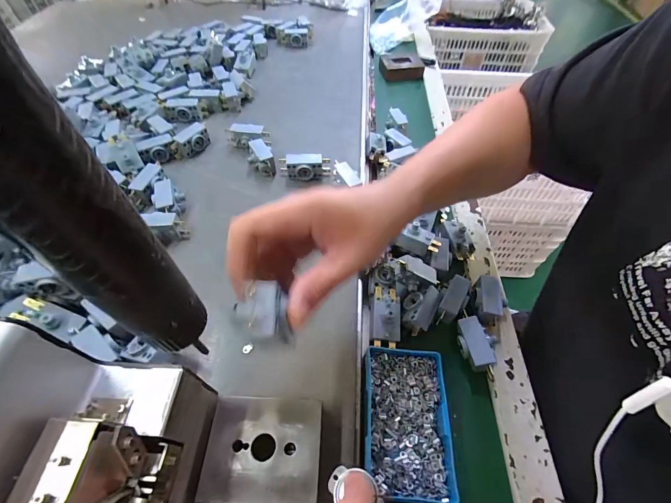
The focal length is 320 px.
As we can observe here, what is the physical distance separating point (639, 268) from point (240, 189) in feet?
1.328

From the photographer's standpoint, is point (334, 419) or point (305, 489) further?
point (334, 419)

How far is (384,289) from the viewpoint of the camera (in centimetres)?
34.8

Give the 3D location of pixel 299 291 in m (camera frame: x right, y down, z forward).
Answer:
(-0.020, 0.022, 0.181)

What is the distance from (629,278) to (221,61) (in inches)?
25.62

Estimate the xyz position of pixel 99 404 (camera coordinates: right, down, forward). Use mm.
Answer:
(-142, 92, 194)

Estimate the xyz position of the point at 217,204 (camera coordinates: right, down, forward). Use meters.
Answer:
(-0.149, -0.059, 0.405)

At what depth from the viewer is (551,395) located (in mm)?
292

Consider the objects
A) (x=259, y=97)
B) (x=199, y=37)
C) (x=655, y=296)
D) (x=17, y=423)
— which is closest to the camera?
(x=17, y=423)

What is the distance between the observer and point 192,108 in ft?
1.627

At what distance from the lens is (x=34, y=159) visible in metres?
0.092

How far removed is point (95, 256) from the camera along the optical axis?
118mm

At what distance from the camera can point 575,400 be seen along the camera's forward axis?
27.9 cm

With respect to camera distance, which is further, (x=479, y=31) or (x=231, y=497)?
(x=479, y=31)

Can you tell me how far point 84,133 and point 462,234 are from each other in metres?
0.529

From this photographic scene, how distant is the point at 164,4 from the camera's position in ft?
2.657

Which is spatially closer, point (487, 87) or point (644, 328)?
point (644, 328)

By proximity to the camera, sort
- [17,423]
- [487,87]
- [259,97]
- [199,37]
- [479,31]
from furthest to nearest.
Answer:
[479,31]
[487,87]
[199,37]
[259,97]
[17,423]

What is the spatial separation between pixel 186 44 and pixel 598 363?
775 mm

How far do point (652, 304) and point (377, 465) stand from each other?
22.7cm

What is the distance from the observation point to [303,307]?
178 mm

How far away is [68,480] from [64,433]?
0.89 inches

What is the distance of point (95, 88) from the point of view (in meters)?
0.516
